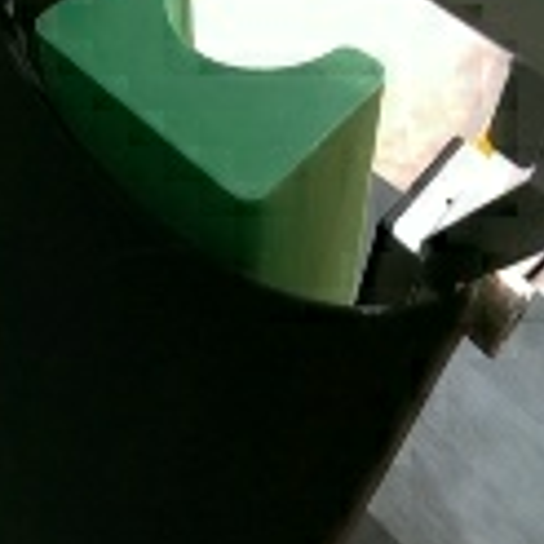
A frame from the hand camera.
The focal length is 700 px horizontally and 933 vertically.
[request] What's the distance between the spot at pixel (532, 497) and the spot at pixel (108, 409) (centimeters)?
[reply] 28.6cm
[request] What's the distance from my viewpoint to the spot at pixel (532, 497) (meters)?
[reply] 0.348m
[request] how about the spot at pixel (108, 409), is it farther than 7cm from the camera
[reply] yes
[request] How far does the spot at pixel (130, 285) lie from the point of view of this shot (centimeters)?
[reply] 11.6cm
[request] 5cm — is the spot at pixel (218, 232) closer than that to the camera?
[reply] no
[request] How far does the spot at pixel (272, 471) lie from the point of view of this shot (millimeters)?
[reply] 101mm
